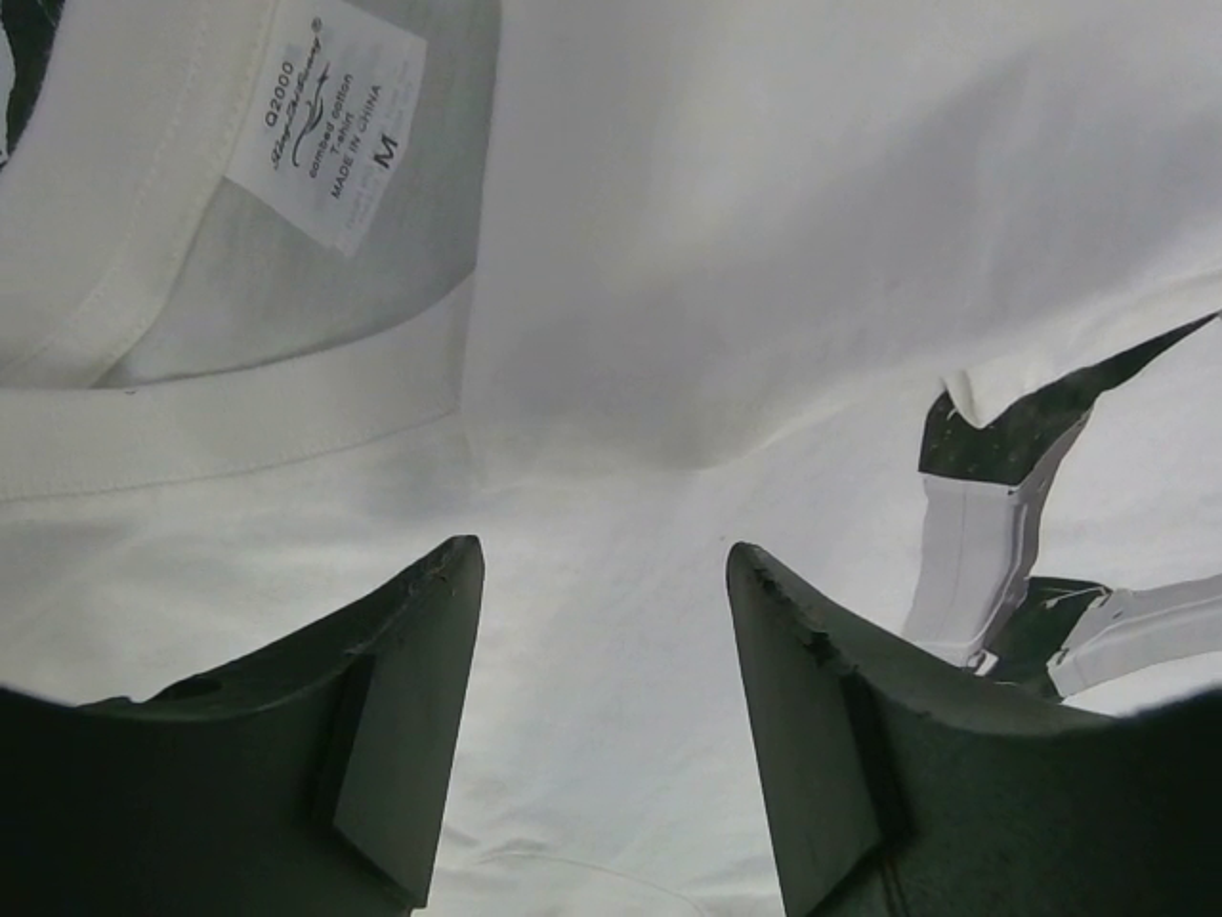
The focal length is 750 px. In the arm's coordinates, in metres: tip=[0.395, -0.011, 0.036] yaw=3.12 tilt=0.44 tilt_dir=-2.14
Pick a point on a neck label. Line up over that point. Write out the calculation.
Neck label: at (323, 125)
Spot straight below the gripper: (580, 500)
Offset right in the image ≈ -0.041 m
Offset up in the image ≈ 0.080 m
Image right, in the arm's axes = (cos(yaw), sin(yaw)) = (cos(3.12), sin(3.12)) = (-1.000, 0.022)
Image up, in the arm's axes = (-sin(yaw), cos(yaw)) = (-0.022, -1.000)
Move = offset right · image right + offset up · image up = -0.041 · (-1.000, 0.022) + 0.080 · (-0.022, -1.000) = (0.039, -0.081) m
Goal = tip + move = (0.395, -0.011) + (0.039, -0.081) = (0.434, -0.092) m
Length of the move = √(0.039² + (-0.081)²) = 0.090 m
Lined up before the move (within 0.02 m)? 0.090 ≥ 0.02, so no
